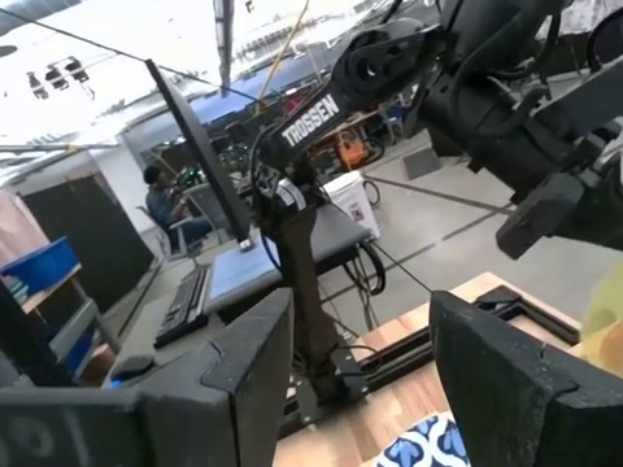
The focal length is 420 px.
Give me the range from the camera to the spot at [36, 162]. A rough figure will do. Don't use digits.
Four hundred eighty-four centimetres
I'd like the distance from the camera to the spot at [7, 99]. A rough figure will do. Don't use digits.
Four hundred fifty-seven centimetres
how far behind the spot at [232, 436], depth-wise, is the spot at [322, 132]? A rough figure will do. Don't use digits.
Thirty-eight centimetres
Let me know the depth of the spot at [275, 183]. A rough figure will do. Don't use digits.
Fifty-three centimetres
